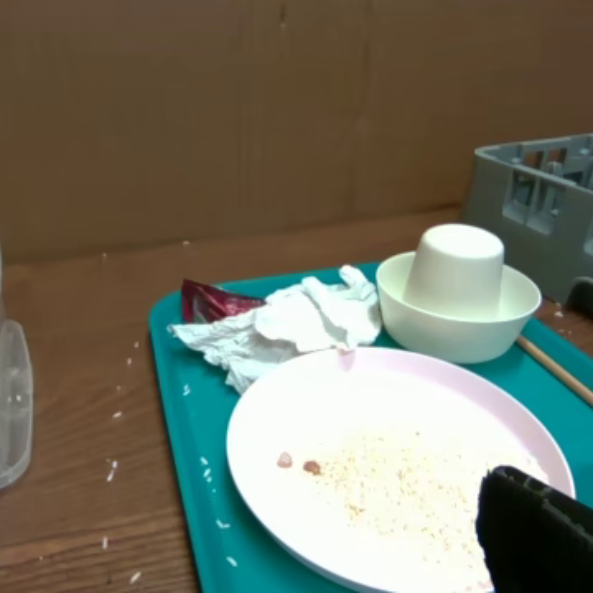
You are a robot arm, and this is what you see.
Which side of the red wrapper at x=211, y=303 is the white napkin at x=313, y=318 on in the image, left or right? -> Right.
Answer up or down. In the frame, which way is the red wrapper at x=211, y=303 from the plate at x=335, y=394? -> Up.
gripper right or left of the plate at x=335, y=394? -> Left.
Advancing 10 centimetres: do the gripper fingertips pass the red wrapper at x=211, y=303? -> No.
